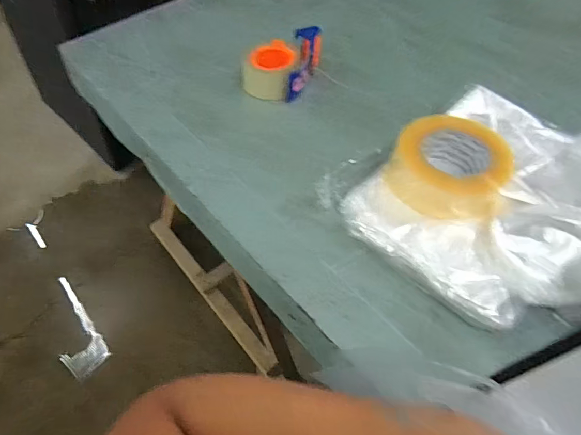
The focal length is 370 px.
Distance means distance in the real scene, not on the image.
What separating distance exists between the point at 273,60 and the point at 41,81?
1780mm

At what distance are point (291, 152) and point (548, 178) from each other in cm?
32.5

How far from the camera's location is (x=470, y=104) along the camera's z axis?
60.0 centimetres

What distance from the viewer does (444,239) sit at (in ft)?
1.522

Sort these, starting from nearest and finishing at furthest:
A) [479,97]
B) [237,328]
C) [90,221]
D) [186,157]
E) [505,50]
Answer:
[186,157] → [479,97] → [505,50] → [237,328] → [90,221]

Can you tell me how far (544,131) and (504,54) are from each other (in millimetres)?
251

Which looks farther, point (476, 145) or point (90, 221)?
point (90, 221)

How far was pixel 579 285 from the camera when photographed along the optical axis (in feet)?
1.418

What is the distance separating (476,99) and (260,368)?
0.798m

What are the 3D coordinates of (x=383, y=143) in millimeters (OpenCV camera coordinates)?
(135, -111, 583)

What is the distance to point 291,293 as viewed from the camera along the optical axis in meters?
0.441

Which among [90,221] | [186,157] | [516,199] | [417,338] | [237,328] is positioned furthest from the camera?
[90,221]

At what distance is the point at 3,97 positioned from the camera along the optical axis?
1882mm

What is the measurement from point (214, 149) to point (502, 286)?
1.338 ft

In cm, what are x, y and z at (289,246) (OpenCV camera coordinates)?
(-0.4, 3.7, 47.7)

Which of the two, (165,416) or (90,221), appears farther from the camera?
(90,221)

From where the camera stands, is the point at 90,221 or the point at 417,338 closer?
the point at 417,338

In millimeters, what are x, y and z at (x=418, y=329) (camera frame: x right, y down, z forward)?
(137, 124, 428)

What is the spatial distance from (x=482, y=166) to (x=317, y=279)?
0.823 feet

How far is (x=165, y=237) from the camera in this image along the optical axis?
1180 mm

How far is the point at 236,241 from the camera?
47.7 centimetres

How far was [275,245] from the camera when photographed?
0.477m

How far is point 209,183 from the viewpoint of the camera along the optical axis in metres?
0.521
